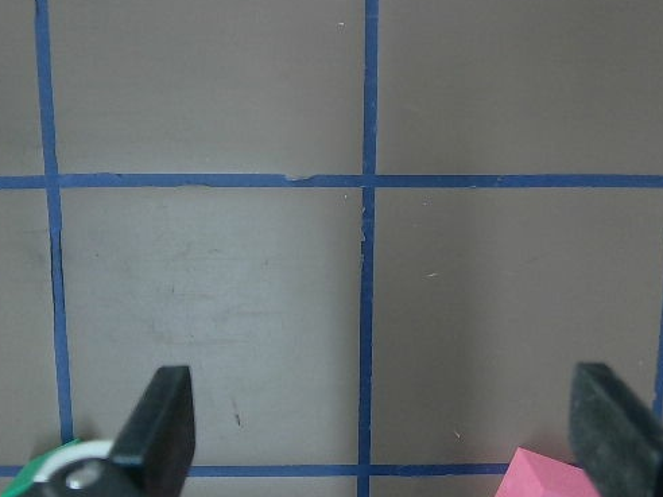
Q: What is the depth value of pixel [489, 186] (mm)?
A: 480 mm
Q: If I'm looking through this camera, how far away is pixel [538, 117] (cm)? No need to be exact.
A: 47 cm
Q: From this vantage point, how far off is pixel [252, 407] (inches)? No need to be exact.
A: 20 in
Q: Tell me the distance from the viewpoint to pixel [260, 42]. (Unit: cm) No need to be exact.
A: 46 cm
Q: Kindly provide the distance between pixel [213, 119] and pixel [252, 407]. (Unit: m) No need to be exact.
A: 0.23 m
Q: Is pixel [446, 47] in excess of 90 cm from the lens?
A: No
